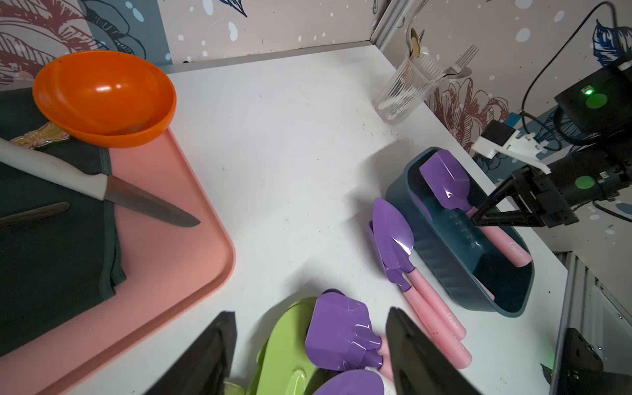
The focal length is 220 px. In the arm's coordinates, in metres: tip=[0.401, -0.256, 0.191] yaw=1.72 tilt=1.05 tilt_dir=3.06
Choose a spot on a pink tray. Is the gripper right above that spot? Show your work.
Pink tray: pixel (191, 239)
Going straight down, the gripper lands at: (253, 328)
Offset right in the picture ≈ -0.079 m
Offset up in the picture ≈ 0.081 m
Picture right, in the arm's axes = (cos(yaw), sin(yaw)) = (cos(1.72), sin(1.72)) = (-0.149, 0.989)
Picture up, in the arm's axes = (-sin(yaw), cos(yaw)) = (-0.989, -0.149)
Move = offset right · picture right + offset up · picture up = -0.079 · (-0.149, 0.989) + 0.081 · (-0.989, -0.149) = (-0.068, -0.090) m
New position = tip + move = (0.401, -0.256) + (-0.068, -0.090) = (0.333, -0.346) m
Length of the move = √((-0.068)² + (-0.090)²) = 0.113 m
Lined up (within 0.02 m)? 0.113 ≥ 0.02, so no
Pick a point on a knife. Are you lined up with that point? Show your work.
Knife: pixel (102, 187)
Going straight down, the gripper lands at: (253, 328)
Offset right in the picture ≈ -0.170 m
Offset up in the picture ≈ 0.117 m
Picture right, in the arm's axes = (cos(yaw), sin(yaw)) = (cos(1.72), sin(1.72)) = (-0.149, 0.989)
Picture up, in the arm's axes = (-sin(yaw), cos(yaw)) = (-0.989, -0.149)
Move = offset right · picture right + offset up · picture up = -0.170 · (-0.149, 0.989) + 0.117 · (-0.989, -0.149) = (-0.090, -0.186) m
New position = tip + move = (0.401, -0.256) + (-0.090, -0.186) = (0.311, -0.442) m
Length of the move = √((-0.090)² + (-0.186)²) = 0.207 m
Lined up (within 0.02 m)? 0.207 ≥ 0.02, so no
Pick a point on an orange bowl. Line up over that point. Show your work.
Orange bowl: pixel (102, 95)
Going straight down, the gripper lands at: (253, 328)
Offset right in the picture ≈ -0.200 m
Offset up in the picture ≈ 0.212 m
Picture right, in the arm's axes = (cos(yaw), sin(yaw)) = (cos(1.72), sin(1.72)) = (-0.149, 0.989)
Picture up, in the arm's axes = (-sin(yaw), cos(yaw)) = (-0.989, -0.149)
Move = offset right · picture right + offset up · picture up = -0.200 · (-0.149, 0.989) + 0.212 · (-0.989, -0.149) = (-0.180, -0.229) m
New position = tip + move = (0.401, -0.256) + (-0.180, -0.229) = (0.221, -0.485) m
Length of the move = √((-0.180)² + (-0.229)²) = 0.291 m
Lined up before the move (within 0.02 m)? 0.291 ≥ 0.02, so no
